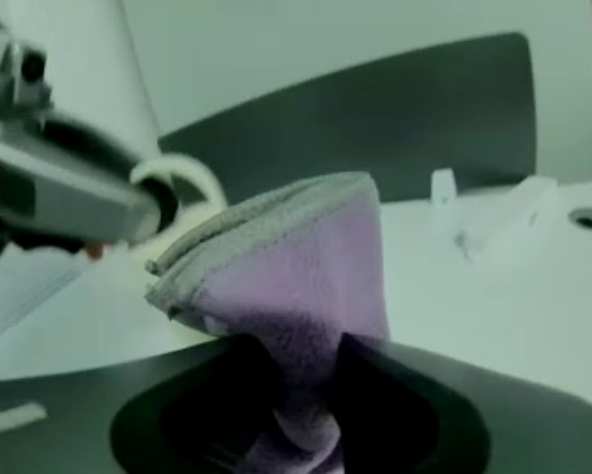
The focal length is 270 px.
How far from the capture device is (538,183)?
316 millimetres

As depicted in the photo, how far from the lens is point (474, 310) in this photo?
9.17 inches

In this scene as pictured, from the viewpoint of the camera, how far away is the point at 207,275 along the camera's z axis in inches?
3.41

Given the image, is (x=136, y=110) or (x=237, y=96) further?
(x=136, y=110)

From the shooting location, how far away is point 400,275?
0.320 metres

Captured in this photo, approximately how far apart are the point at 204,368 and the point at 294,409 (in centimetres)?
5.3

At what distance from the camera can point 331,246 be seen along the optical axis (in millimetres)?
97

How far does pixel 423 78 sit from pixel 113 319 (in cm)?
70.0

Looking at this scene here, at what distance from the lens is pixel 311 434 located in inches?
4.23

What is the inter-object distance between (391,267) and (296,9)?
2.056ft

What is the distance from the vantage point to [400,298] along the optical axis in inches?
11.34

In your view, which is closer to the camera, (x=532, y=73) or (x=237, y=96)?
(x=532, y=73)

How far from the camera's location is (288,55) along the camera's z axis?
584 millimetres

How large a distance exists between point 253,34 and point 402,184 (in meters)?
0.550

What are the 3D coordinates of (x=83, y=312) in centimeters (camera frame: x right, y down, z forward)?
(-49.1, 18.4, 53.0)

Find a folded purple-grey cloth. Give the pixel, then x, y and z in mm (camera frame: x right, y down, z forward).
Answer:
[287,259], at (-3, 7, 88)

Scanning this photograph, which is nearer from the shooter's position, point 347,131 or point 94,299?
point 347,131

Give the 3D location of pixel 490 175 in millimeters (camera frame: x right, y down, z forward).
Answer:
(323, -95, 374)
